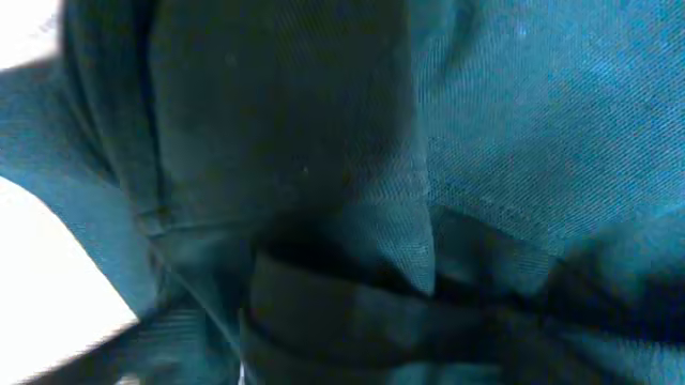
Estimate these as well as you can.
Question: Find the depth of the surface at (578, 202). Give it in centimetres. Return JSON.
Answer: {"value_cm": 8.8}

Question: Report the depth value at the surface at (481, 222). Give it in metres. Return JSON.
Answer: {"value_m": 0.094}

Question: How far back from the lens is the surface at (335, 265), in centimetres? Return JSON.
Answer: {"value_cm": 8.7}

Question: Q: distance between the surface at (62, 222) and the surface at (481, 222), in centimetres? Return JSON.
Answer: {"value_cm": 15.5}

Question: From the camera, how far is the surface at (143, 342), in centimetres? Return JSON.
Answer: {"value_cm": 6.9}

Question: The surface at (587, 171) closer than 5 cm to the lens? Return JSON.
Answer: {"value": false}

